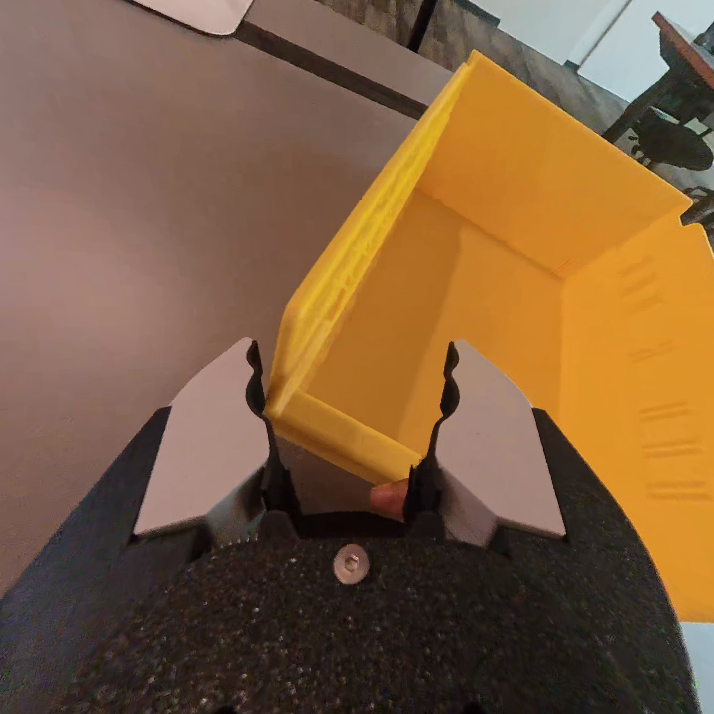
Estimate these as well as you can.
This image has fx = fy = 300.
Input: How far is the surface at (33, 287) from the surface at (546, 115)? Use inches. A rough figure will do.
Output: 14 in
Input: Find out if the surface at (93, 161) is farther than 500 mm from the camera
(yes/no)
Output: No
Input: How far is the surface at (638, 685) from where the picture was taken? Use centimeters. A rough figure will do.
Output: 4 cm
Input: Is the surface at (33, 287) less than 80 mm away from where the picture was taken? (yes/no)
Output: No
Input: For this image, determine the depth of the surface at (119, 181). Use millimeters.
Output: 198 mm
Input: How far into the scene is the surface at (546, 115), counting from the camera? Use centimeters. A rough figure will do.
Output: 23 cm
